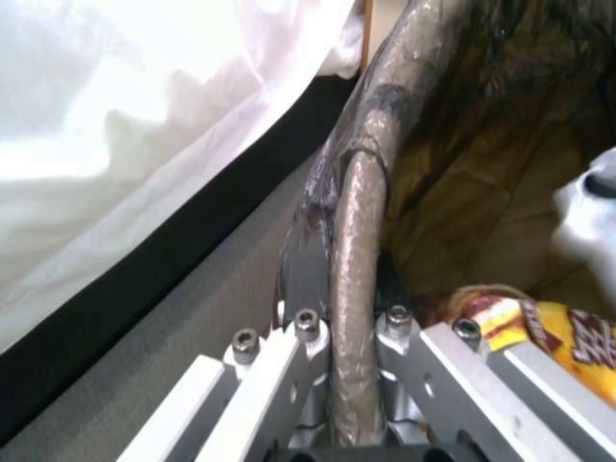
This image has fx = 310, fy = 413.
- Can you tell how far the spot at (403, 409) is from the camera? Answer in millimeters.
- 99 mm
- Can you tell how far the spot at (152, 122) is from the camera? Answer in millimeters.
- 255 mm
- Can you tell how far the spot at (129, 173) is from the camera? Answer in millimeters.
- 257 mm
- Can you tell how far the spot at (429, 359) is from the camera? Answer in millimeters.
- 83 mm
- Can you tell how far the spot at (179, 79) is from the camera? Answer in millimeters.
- 259 mm
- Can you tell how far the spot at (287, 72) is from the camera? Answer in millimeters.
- 338 mm
